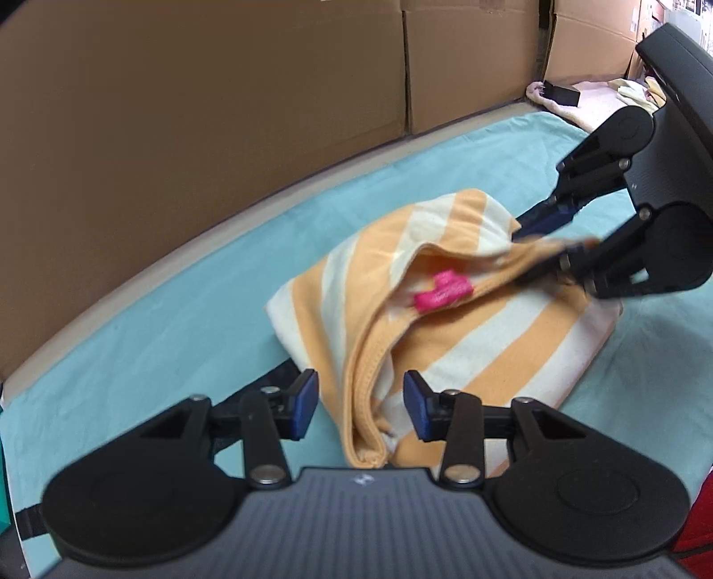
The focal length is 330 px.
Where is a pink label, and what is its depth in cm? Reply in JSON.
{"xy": [440, 292], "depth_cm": 18.7}
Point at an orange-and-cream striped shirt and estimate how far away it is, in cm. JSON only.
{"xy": [468, 321], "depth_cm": 20.4}
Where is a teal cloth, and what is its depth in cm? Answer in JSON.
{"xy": [156, 321], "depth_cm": 26.2}
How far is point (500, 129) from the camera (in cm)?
40.6
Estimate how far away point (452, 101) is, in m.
0.406
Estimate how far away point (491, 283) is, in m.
0.206
